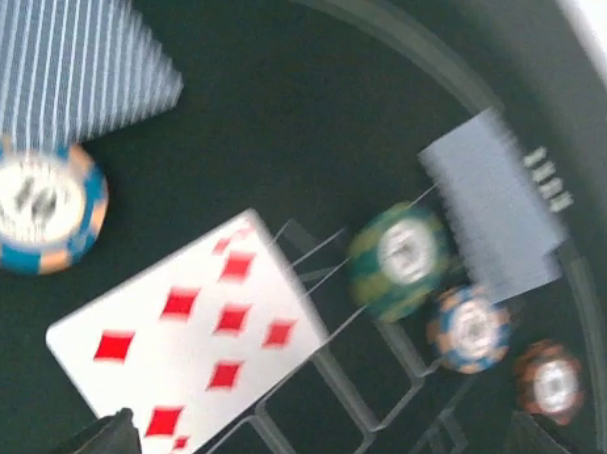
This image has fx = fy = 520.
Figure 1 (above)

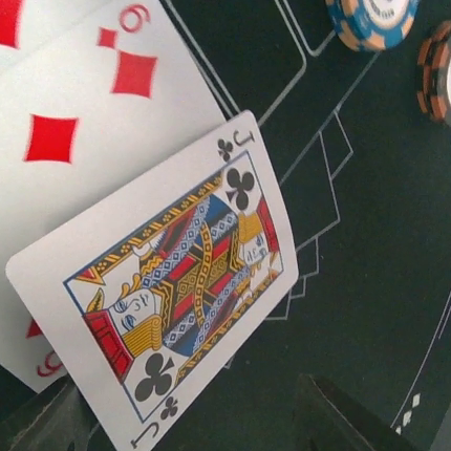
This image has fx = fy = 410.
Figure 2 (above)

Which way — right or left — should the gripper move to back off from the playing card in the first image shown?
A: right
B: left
A
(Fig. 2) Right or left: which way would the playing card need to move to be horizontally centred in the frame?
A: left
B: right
B
